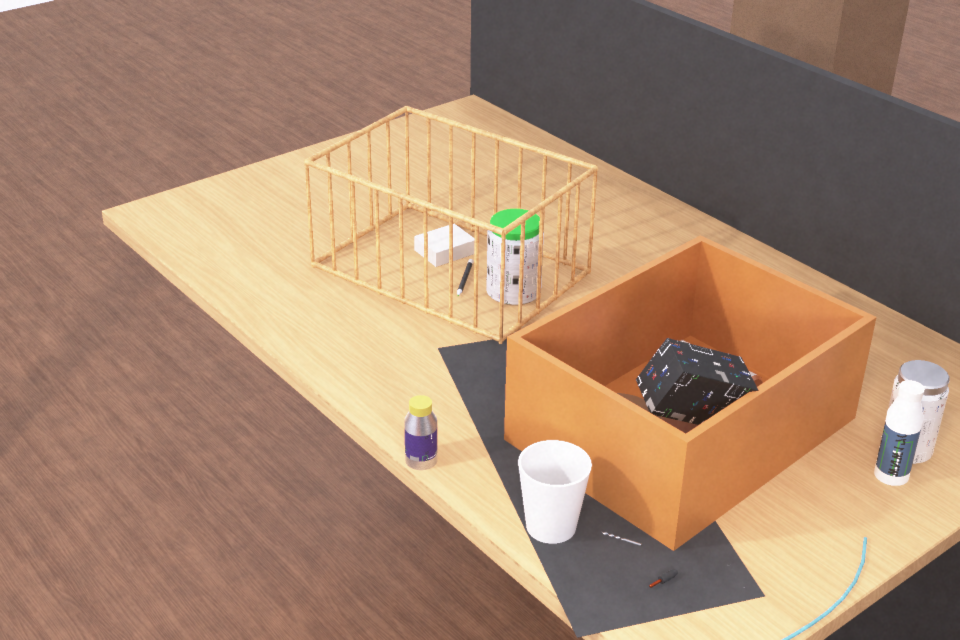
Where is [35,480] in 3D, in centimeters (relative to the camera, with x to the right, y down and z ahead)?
(-101.7, 36.7, 302.5)

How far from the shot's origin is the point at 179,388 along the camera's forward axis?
333.0 cm

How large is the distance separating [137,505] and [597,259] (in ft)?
4.32

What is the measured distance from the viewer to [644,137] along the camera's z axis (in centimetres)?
242.7

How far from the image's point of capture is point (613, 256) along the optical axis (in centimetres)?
223.7

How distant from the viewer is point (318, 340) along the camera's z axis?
2012 mm

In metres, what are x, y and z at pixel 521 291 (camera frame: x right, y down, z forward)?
(0.063, -0.043, 2.008)

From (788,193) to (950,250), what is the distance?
30.8cm

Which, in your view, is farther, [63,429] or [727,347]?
[63,429]

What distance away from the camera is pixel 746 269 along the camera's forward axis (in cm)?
189.6

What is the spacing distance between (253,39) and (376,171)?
3.04 metres

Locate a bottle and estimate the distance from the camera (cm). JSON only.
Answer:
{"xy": [900, 435], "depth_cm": 170.1}

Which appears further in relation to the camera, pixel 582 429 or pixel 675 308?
pixel 675 308

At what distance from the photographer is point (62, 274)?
3783 mm

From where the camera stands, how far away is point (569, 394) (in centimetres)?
167.0

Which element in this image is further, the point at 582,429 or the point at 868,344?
the point at 868,344

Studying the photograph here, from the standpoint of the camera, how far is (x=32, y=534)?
2.87 meters

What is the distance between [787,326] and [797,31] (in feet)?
6.47
